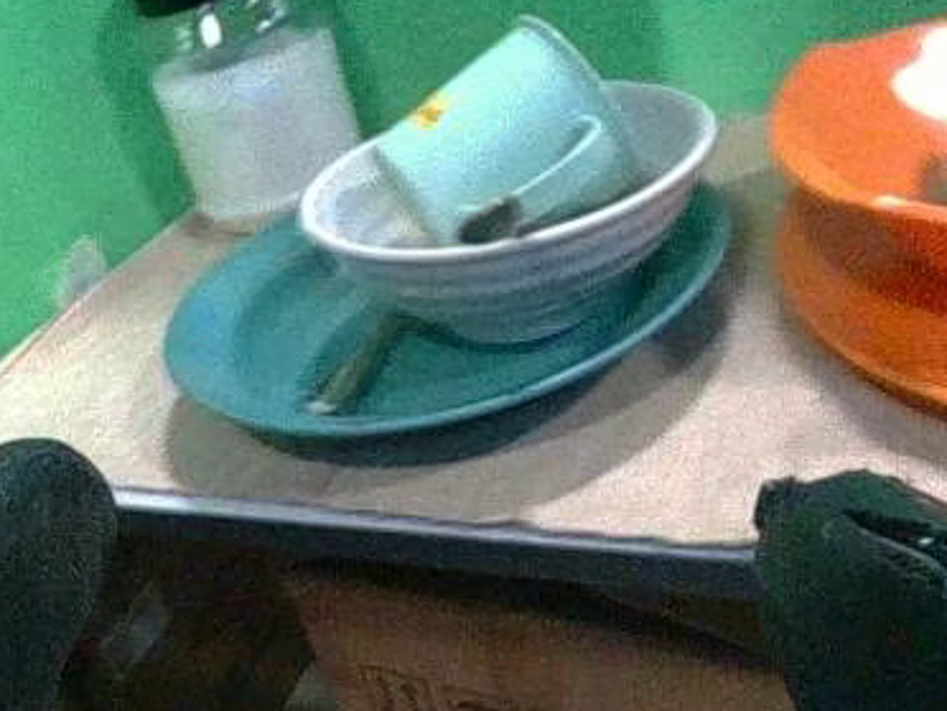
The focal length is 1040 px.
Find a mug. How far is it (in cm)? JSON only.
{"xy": [525, 128], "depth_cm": 37.4}
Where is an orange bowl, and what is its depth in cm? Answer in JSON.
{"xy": [892, 115], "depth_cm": 38.8}
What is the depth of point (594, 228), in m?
0.34
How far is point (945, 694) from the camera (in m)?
0.07
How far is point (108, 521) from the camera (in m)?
0.10
